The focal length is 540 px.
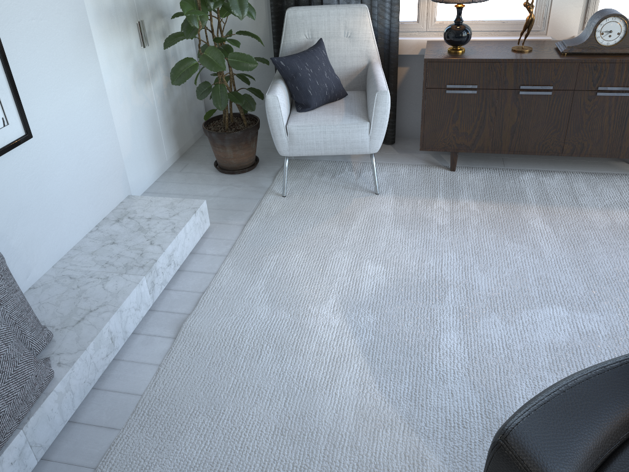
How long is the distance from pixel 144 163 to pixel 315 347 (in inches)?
61.0

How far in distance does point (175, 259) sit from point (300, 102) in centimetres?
101

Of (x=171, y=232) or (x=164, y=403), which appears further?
(x=171, y=232)

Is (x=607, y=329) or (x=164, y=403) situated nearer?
(x=164, y=403)

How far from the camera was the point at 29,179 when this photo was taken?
191cm

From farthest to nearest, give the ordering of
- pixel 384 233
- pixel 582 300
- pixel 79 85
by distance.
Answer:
pixel 384 233 → pixel 79 85 → pixel 582 300

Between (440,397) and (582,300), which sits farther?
(582,300)

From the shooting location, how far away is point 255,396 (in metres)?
1.65

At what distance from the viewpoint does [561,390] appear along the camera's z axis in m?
1.07

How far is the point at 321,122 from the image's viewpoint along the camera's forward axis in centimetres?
259

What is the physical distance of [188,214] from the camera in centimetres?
235

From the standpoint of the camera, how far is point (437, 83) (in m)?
2.67

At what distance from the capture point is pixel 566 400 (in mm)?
1058

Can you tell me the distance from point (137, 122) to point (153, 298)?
1.10 meters

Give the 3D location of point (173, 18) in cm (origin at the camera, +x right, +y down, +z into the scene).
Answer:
(-79, -110, 307)

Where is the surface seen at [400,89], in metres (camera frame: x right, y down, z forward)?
(0.51, -0.74, 3.22)

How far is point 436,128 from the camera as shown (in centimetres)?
278

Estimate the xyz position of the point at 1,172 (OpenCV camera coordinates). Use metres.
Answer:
(-1.03, -0.14, 1.78)

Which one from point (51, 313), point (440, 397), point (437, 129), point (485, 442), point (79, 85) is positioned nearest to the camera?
point (485, 442)

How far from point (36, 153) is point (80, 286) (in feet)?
1.63

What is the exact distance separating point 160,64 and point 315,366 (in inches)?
77.4

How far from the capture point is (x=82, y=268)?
2032 mm

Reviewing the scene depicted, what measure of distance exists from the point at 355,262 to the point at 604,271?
954mm
